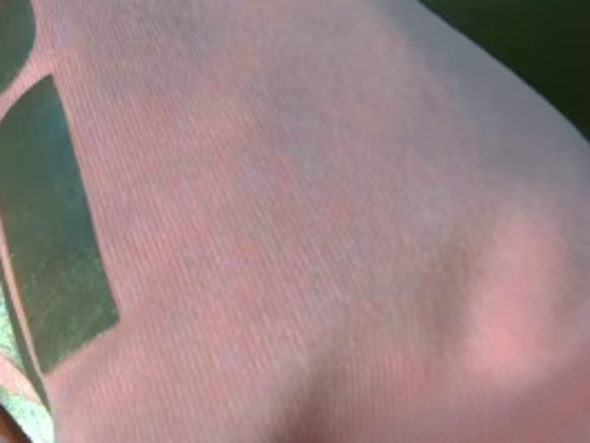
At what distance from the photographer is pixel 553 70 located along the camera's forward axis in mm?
380

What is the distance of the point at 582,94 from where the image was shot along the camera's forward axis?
14.63 inches

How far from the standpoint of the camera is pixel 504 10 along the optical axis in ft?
1.305

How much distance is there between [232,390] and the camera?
0.200 feet
